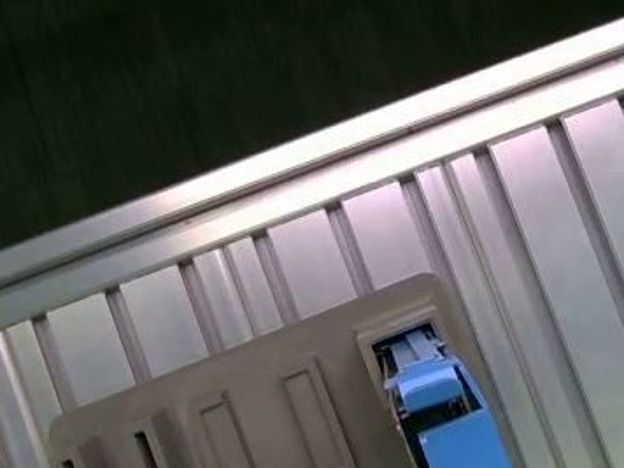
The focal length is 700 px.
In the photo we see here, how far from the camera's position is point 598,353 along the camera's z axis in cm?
33.6

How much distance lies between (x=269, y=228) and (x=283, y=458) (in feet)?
0.368

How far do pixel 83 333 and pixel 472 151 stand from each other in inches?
8.51

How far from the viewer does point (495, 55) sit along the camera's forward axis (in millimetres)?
1133

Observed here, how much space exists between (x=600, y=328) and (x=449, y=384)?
6.88 inches

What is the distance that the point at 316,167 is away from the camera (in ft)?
1.156

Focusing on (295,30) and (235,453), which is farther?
(295,30)

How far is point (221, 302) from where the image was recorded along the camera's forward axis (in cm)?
35.3

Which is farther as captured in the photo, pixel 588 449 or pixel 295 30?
pixel 295 30

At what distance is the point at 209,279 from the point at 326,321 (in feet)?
0.207

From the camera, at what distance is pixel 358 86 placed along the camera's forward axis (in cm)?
115.2

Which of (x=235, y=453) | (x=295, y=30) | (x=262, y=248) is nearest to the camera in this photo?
(x=235, y=453)

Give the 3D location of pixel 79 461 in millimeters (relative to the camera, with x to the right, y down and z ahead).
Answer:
(-105, 104, 326)

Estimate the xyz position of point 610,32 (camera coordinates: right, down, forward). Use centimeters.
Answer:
(15.2, -10.3, 33.8)

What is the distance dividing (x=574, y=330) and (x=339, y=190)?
0.450 feet

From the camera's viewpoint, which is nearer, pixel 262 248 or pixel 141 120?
pixel 262 248

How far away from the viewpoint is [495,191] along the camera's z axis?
345 millimetres

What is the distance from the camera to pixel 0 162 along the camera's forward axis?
120.9 centimetres

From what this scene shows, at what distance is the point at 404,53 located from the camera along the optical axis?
45.17 inches

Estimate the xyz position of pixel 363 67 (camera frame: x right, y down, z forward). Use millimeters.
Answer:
(87, -279, 1153)

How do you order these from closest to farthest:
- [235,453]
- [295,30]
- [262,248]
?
[235,453], [262,248], [295,30]

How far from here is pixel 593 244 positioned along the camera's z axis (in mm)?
340

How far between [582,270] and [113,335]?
0.238 metres
